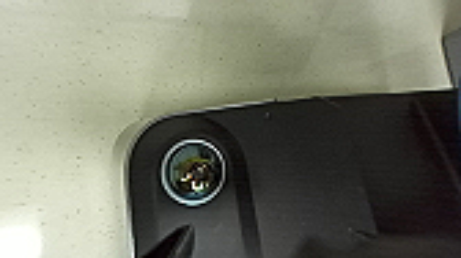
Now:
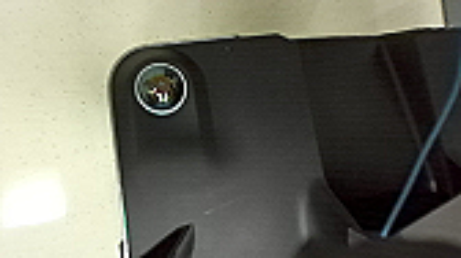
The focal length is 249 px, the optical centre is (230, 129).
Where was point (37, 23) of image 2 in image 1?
[32, 69]
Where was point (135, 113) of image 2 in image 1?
[160, 203]
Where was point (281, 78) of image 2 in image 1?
[327, 147]
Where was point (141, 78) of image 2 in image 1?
[170, 158]
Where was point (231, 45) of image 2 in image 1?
[271, 110]
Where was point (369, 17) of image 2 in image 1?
[376, 64]
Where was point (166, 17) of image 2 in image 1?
[174, 64]
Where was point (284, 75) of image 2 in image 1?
[330, 144]
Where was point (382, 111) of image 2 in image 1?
[427, 176]
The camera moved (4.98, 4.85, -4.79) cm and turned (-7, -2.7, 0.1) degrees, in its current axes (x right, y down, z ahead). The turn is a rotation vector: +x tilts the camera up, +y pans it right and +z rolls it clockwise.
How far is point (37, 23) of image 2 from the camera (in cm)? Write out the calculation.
Match in image 1: (32, 69)
Lens distortion: small
Corrected for the turn = (32, 69) rotated by (7, 2.7, -0.1) degrees = (44, 39)
Parallax in y = 39 − 23 = 16 px
Pixels from centre = 39 − 129 = -90 px
Depth = (focal length × move down − pixels from centre × move ahead) ÷ parallax = (249 × 4.85 − (-90) × (-4.79)) ÷ 16 = (1207.65 − 431.1) ÷ 16 = 776.55 ÷ 16 = 48.5 cm
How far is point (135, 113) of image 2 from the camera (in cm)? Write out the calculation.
Match in image 1: (160, 203)
Lens distortion: small
Corrected for the turn = (160, 203) rotated by (7, 2.7, -0.1) degrees = (174, 170)
Parallax in y = 170 − 113 = 57 px
Pixels from centre = 170 − 129 = 41 px
Depth = (focal length × move down − pixels from centre × move ahead) ÷ parallax = (249 × 4.85 − 41 × (-4.79)) ÷ 57 = (1207.65 − (-196.39)) ÷ 57 = 1404.04 ÷ 57 = 24.6 cm
